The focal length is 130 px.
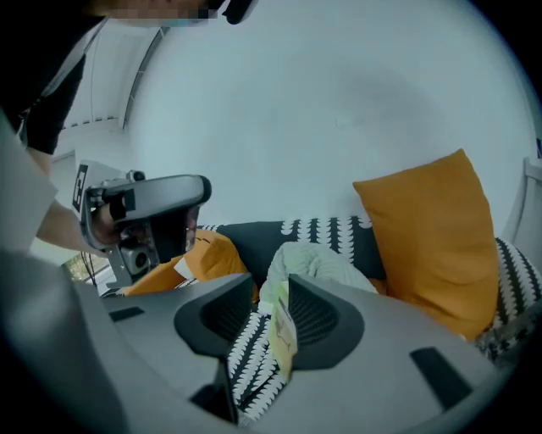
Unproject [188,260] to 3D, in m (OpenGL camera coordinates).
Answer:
(-0.368, -0.221, -0.499)

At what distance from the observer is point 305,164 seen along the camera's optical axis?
0.42m

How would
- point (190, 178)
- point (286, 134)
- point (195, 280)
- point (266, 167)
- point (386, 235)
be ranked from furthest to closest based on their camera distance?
point (195, 280) → point (266, 167) → point (286, 134) → point (386, 235) → point (190, 178)

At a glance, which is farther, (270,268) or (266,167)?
(266,167)

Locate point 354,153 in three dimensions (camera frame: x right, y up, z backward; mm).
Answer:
(258, 179, -329)

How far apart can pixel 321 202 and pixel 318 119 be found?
10.88 inches

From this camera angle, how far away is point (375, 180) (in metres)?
0.28

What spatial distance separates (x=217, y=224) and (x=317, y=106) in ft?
2.58

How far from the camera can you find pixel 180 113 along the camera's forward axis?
0.62 meters

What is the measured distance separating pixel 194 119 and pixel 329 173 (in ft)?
2.57

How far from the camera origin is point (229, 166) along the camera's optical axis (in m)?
0.58

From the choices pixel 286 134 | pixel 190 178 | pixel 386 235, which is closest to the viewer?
pixel 190 178

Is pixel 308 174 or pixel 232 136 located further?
pixel 232 136

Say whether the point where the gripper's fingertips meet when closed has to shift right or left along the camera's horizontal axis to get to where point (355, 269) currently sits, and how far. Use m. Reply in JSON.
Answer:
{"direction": "right", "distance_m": 0.208}

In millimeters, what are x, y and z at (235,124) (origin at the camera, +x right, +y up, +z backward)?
(-148, 380, -482)

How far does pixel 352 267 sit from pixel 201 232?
2.009 feet

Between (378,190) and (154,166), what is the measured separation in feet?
6.04

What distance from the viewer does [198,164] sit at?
0.69m

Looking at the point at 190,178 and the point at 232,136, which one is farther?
the point at 232,136

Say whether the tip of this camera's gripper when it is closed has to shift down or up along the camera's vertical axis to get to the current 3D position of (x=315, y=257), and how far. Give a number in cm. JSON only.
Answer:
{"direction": "down", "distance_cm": 6.4}

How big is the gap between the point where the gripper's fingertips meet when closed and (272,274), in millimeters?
319

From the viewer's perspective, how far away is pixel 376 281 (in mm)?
265

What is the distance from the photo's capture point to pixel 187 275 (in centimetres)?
66.9

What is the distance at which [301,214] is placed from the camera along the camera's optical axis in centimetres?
49.1

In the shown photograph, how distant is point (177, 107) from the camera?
621 mm

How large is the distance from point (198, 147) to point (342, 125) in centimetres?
72.7

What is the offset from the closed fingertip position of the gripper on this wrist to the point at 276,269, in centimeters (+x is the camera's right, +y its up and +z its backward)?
(2.7, -13.1, -27.5)
